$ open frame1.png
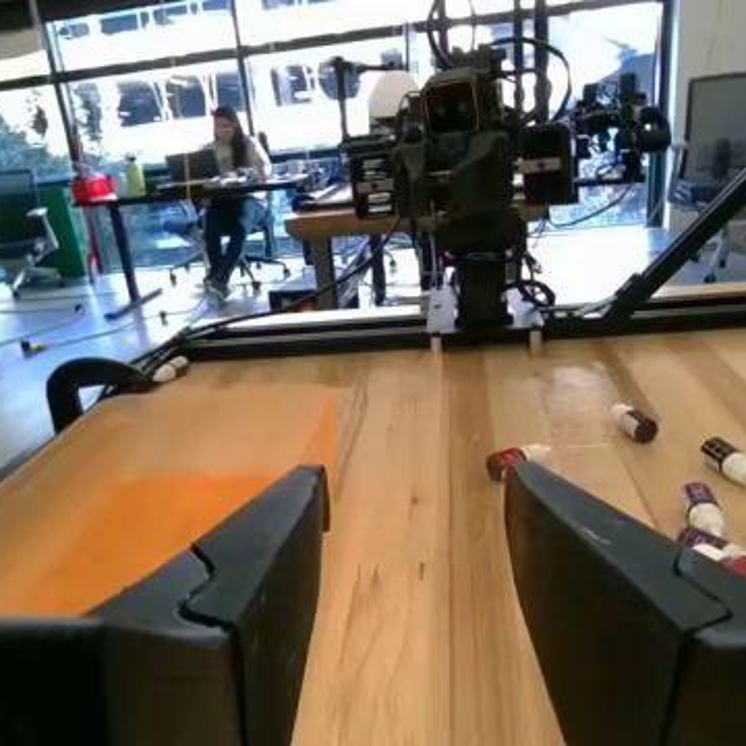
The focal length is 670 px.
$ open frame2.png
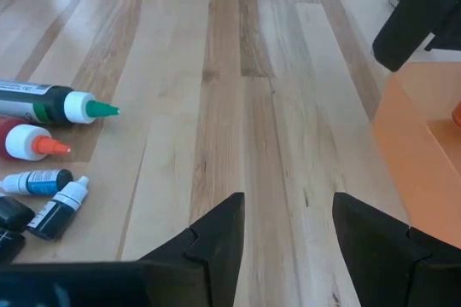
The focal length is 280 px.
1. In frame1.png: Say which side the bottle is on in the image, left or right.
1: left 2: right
2: right
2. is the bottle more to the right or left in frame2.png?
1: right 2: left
2: left
